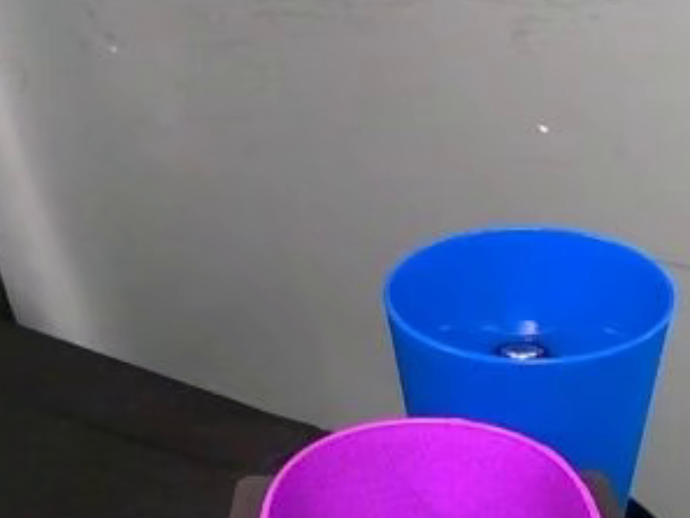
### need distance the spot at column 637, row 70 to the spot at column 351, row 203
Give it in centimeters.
26.2

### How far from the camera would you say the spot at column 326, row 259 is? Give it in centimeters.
78.9

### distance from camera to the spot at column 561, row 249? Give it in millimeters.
232

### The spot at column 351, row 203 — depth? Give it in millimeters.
744

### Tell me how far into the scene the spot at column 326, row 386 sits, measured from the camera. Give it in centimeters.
87.6

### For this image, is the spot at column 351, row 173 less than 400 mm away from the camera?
no

